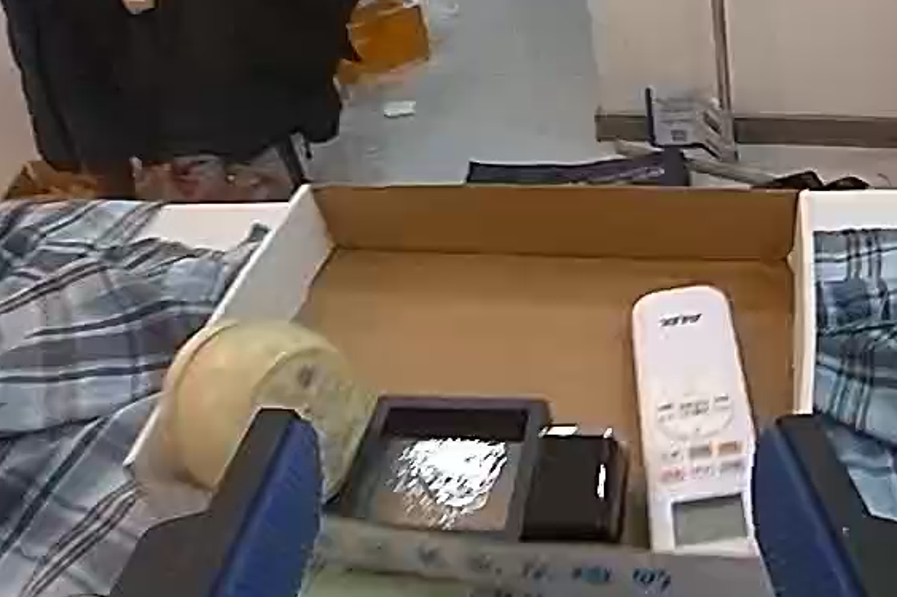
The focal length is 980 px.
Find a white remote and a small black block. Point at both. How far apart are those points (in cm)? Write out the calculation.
White remote: pixel (692, 400), depth ≈ 35.6 cm
Small black block: pixel (583, 483), depth ≈ 31.7 cm
Difference in the image plane ≈ 4.7 cm
Depth difference = 35.6 − 31.7 = 3.9 cm
Distance = √(difference in the image plane² + depth difference²) = √(4.7² + 3.9²) = 6.1 cm
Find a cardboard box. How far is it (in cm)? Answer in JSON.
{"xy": [556, 241], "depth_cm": 45.5}
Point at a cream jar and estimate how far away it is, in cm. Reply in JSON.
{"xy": [270, 384], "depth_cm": 32.6}
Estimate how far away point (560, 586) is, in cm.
30.4
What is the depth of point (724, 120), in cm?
183.7
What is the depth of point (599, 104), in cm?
200.7
